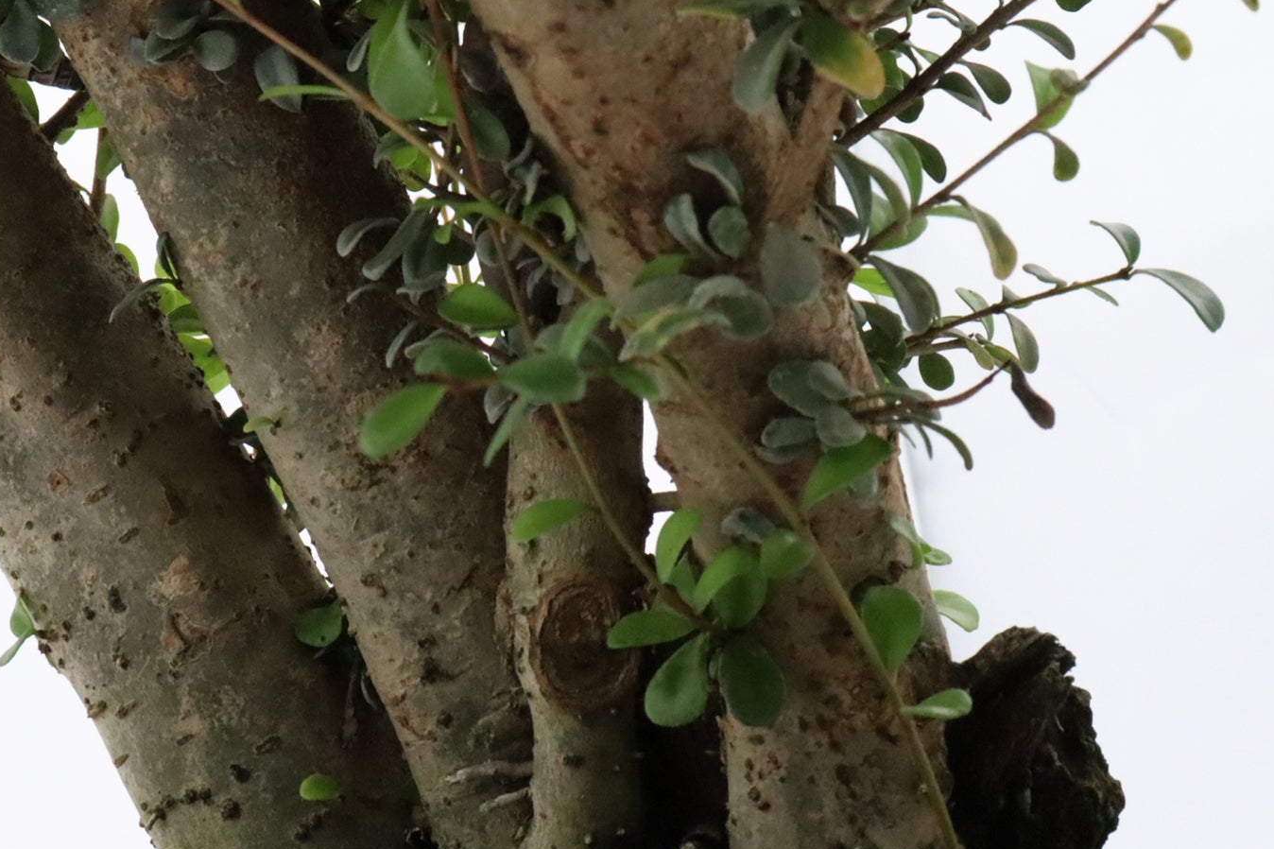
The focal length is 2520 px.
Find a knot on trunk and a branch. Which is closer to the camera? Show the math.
Knot on trunk: pixel (578, 647), depth: about 42.6 cm
Branch: pixel (1035, 117), depth: about 38.7 cm
Compare the depths: 38.7 < 42.6
Answer: branch
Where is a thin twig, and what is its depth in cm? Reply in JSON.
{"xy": [841, 604], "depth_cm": 38.8}
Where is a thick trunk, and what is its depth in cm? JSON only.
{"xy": [574, 639], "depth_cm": 42.6}
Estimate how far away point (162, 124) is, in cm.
44.7
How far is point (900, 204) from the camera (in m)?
0.393
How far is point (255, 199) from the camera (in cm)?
44.7
